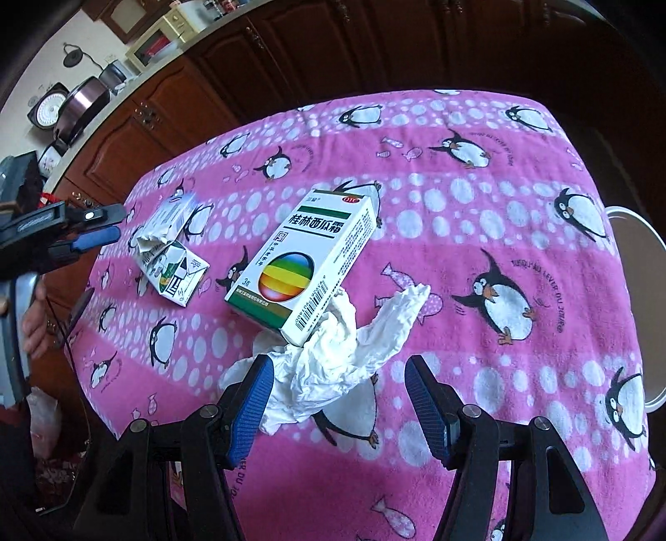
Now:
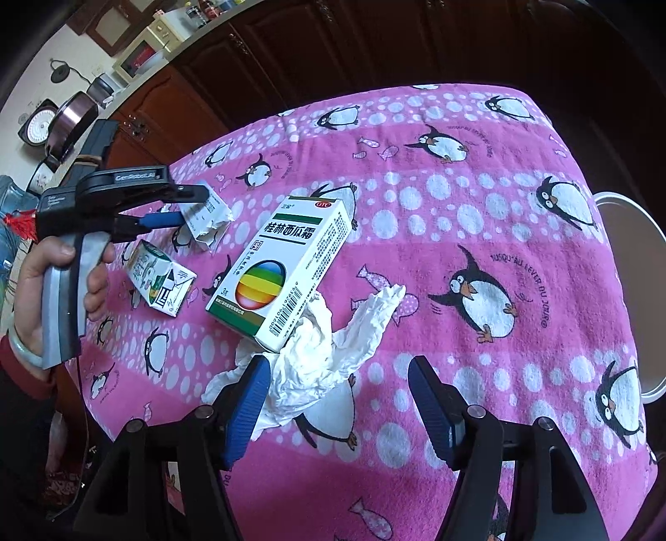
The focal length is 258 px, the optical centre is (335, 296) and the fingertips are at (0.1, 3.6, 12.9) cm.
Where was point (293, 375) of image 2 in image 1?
[318, 370]
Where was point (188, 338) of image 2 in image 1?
[198, 329]
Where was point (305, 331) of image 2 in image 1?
[330, 325]
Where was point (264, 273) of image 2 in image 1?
[290, 265]
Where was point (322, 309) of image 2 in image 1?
[346, 304]
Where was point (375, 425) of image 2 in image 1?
[397, 423]
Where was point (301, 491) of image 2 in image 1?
[318, 490]
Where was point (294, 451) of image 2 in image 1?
[312, 449]
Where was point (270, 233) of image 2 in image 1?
[296, 225]
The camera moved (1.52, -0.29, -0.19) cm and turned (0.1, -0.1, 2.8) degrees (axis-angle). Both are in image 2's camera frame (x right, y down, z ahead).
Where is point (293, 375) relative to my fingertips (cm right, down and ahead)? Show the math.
Match in image 1: (318, 370)
Lens distortion: small
Without the rotation = (318, 370) rotated by (-0.1, 0.1, -2.8) degrees = (322, 371)
Disparity in x = 322 - 293 = 29 px
Pixels from centre = 322 - 335 = -13 px
Depth = (focal length * move right - pixels from centre * move ahead) / disparity = (258 * 1.52 - (-13) * (-0.19)) / 29 = (392.16 - 2.47) / 29 = 389.69 / 29 = 13.4 cm
Right of the camera: about -2.3 cm
Down from the camera: about 4.3 cm
Offset = (right, down, depth) - fingertips = (-2.3, 4.3, 13.4) - (0.1, 3.6, 12.9) = (-2.4, 0.7, 0.5) cm
If I closed now, would that point be between the fingertips? maybe
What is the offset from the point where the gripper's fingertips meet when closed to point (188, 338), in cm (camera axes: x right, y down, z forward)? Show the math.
Match in image 1: (198, 329)
Lens distortion: too large to triangulate
Estimated depth: about 20.4 cm
Right of the camera: about -13.3 cm
Down from the camera: about 3.8 cm
Offset = (right, down, depth) - fingertips = (-13.3, 3.8, 20.4) - (0.1, 3.6, 12.9) = (-13.4, 0.2, 7.5) cm
If I closed now, would that point be between the fingertips? no
